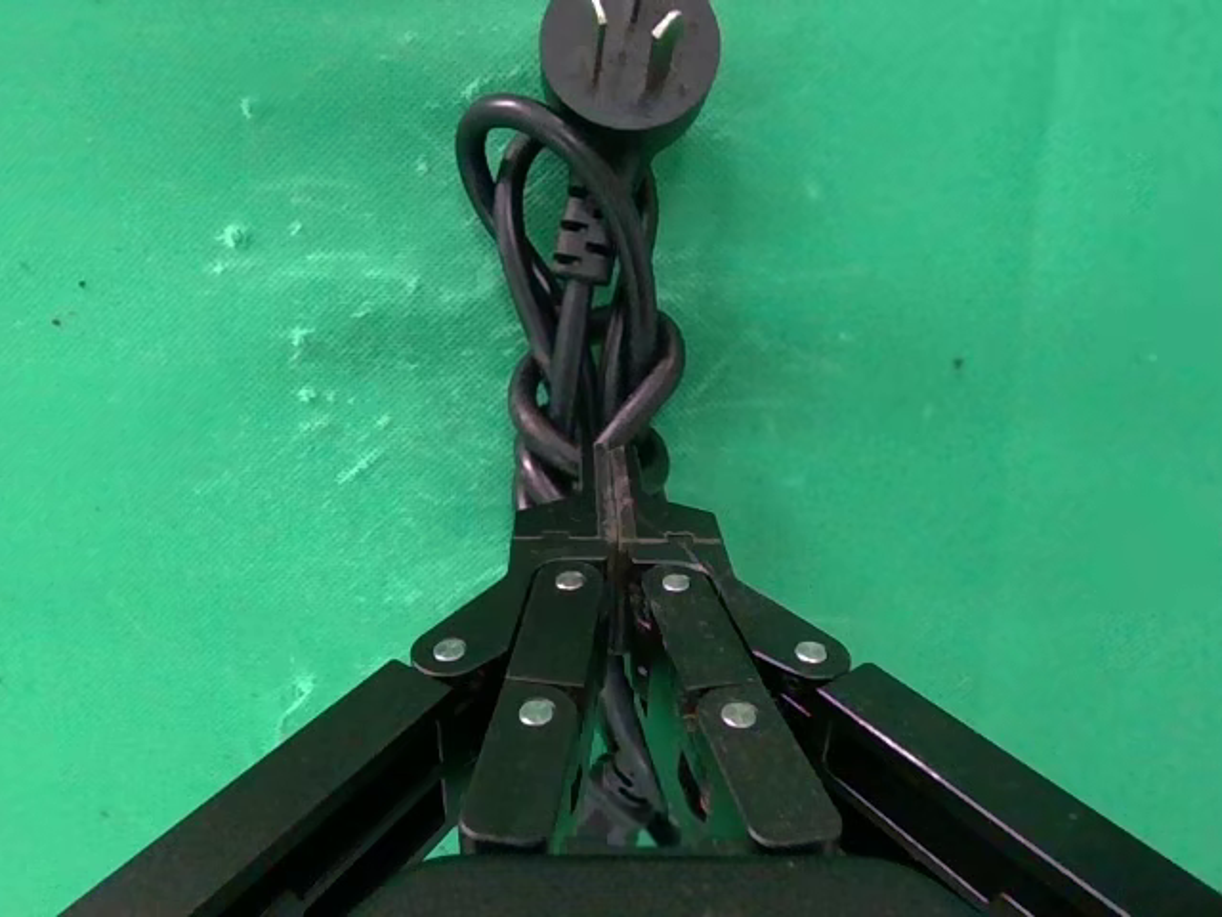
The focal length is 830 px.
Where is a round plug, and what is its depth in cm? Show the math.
Location: (625, 48)
Edges: (545, 79), (713, 79)
Size in the image = 713 − 545 = 168 px
True size ≈ 3.0 cm
Distance from the camera = focal length × true size / size in the image = 830 × 3.0 / 168 = 14.8 cm
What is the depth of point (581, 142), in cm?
15.2
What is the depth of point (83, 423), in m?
0.211
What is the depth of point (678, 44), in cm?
14.5
